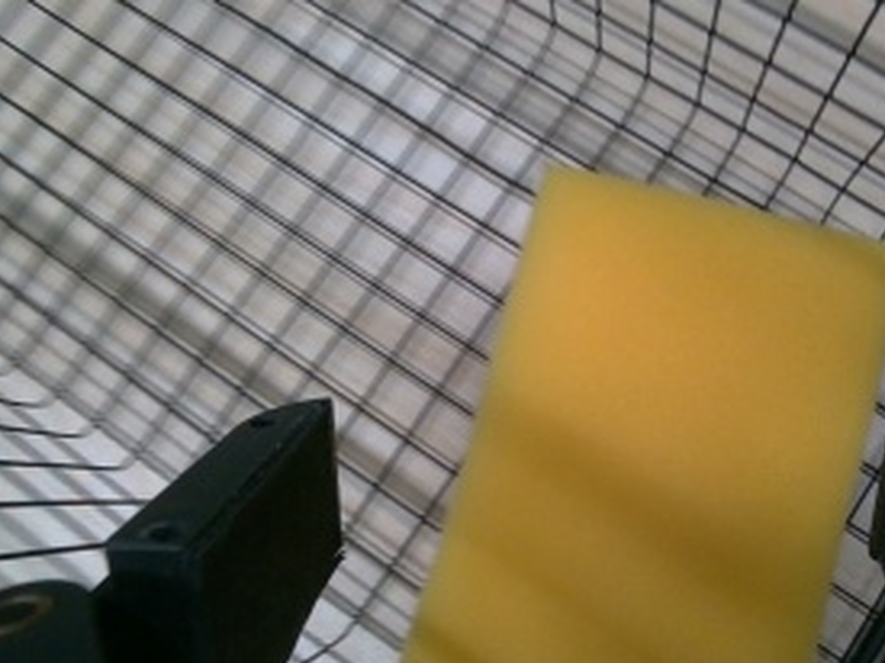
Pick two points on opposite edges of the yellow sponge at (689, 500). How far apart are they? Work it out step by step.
Real span ≈ 6.5 cm
Endpoints: (475, 447), (834, 536)
Span in pixels = √((834 − 475)² + (536 − 447)²) = 370 px
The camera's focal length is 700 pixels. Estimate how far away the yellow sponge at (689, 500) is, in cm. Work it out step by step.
Depth = focal length × real span ÷ span in pixels = 700 × 6.5 ÷ 370 = 12.3 cm
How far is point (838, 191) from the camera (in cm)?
16.1
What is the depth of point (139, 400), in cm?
16.7
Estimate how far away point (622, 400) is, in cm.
12.6
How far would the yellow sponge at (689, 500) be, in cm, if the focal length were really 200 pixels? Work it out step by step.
Depth = focal length × real span ÷ span in pixels = 200 × 6.5 ÷ 370 = 3.5 cm
